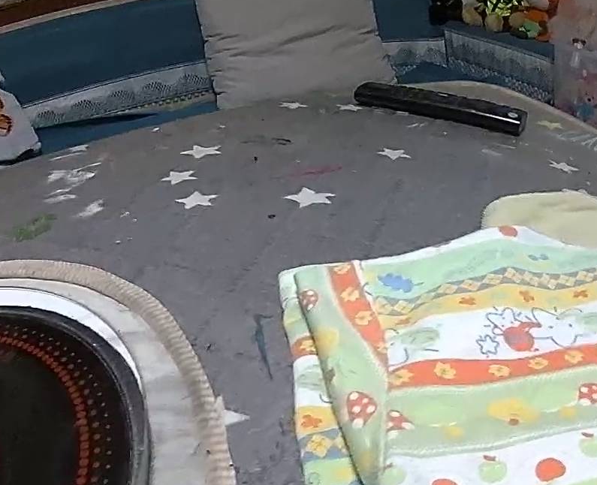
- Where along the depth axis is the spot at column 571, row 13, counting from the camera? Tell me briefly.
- Depth: 1.63m.
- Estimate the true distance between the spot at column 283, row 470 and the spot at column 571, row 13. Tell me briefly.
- Approximately 1.93m.
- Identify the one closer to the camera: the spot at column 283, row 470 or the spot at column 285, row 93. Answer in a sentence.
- The spot at column 283, row 470 is the nearer one.
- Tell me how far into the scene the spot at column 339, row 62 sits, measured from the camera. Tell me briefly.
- Looks like 1.73m.
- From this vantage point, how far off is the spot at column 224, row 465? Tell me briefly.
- Around 0.18m.
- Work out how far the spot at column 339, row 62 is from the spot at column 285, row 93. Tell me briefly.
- Best guess: 0.21m.
